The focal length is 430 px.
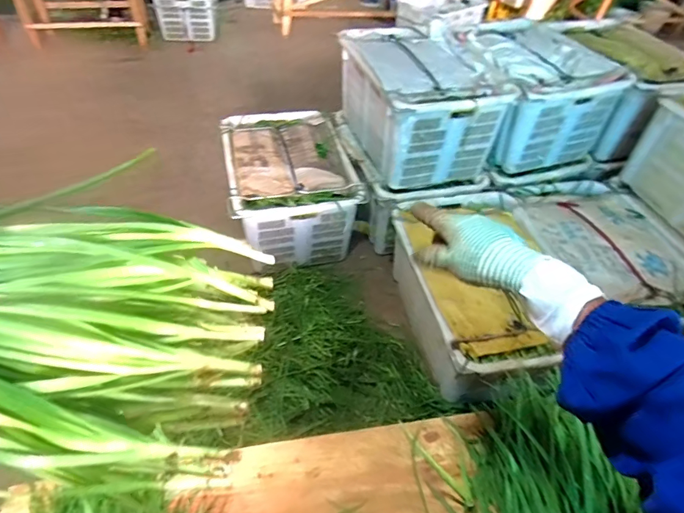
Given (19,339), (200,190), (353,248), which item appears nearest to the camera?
(19,339)

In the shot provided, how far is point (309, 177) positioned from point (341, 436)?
3.874ft

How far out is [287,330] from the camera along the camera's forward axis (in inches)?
55.70

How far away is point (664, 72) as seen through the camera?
1849 millimetres

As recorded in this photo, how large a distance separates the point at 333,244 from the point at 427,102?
2.238ft

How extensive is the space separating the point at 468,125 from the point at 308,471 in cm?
126.9

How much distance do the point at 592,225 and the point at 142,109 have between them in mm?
2495

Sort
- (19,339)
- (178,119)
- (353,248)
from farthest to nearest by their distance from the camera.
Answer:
(178,119)
(353,248)
(19,339)

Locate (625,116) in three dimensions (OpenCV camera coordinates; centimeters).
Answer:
(118.7, -58.5, 178.3)

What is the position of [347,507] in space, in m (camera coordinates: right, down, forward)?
(0.009, 0.379, 0.641)

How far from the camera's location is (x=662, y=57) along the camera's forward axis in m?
1.81

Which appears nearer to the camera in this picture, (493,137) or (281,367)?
(281,367)

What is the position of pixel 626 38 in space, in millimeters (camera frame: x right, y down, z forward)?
(1301, -997, 1941)

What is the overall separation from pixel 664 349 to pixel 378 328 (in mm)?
1305

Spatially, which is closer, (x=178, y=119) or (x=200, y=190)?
(x=200, y=190)

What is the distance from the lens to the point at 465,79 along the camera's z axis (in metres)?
1.57

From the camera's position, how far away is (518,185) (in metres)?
1.85

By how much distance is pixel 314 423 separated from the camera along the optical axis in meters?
1.31

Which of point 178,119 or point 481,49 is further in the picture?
point 178,119

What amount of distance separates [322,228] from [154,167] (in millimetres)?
1324

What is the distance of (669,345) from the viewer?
12.18 inches

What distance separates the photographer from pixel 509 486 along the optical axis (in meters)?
0.65

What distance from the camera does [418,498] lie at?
0.67 metres
